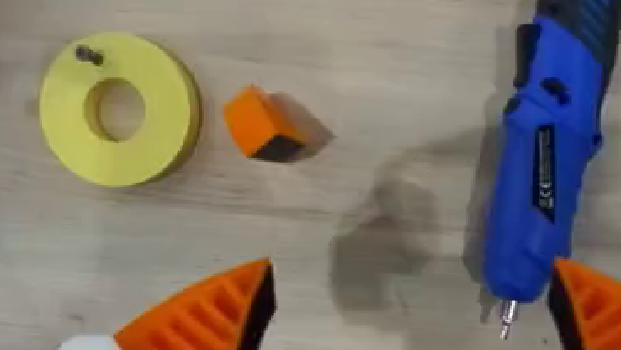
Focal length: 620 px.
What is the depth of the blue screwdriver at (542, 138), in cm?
34.5
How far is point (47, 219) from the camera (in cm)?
38.2
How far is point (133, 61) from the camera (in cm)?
35.6
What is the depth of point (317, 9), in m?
0.366
